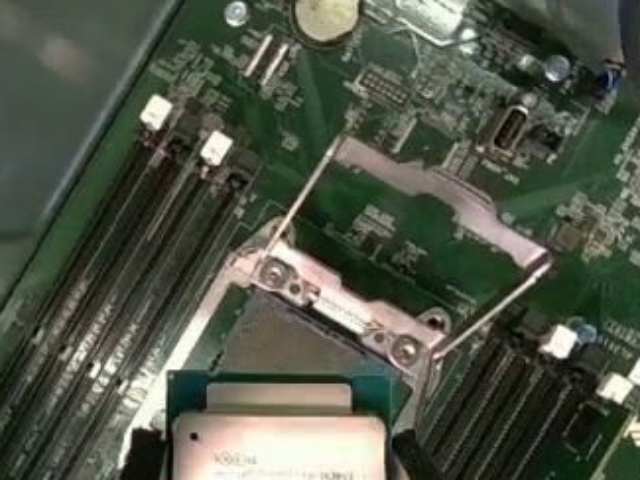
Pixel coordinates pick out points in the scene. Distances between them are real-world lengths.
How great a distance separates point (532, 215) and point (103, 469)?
15.6cm

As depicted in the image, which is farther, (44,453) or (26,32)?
(44,453)

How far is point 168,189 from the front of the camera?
23.9 centimetres

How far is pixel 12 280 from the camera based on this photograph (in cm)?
23.8

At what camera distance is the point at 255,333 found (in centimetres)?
24.2

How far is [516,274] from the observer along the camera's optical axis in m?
0.255

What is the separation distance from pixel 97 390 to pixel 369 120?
12.0cm

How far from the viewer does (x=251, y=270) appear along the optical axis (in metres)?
0.242

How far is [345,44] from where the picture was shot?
9.58 inches

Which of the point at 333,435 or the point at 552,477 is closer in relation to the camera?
the point at 333,435

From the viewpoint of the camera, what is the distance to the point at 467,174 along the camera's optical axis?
248mm

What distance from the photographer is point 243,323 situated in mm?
242

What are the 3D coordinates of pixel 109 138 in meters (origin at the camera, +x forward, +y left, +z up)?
(0.239, 0.066, 0.032)

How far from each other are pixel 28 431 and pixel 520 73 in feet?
0.626

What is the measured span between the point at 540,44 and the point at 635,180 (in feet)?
0.169

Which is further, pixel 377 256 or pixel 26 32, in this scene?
pixel 377 256

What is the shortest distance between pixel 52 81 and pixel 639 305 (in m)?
0.188

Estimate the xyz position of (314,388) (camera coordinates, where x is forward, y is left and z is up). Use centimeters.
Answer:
(15.6, 0.2, -2.9)

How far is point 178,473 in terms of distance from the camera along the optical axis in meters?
0.149

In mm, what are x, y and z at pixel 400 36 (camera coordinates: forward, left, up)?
(245, -25, 64)

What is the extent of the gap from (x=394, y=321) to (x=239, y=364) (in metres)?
0.049
